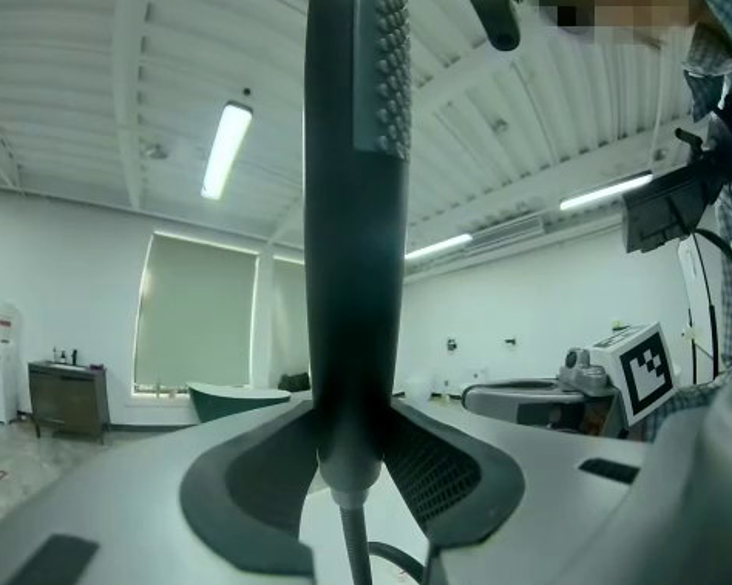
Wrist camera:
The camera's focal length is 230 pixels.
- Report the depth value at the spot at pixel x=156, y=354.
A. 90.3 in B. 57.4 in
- A
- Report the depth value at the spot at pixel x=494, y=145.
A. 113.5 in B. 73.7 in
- B
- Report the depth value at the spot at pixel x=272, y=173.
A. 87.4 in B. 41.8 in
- A
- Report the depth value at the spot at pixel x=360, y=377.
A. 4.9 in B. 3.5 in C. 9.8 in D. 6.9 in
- B
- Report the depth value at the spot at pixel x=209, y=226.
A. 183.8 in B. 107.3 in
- B
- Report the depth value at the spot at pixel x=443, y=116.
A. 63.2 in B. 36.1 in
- A
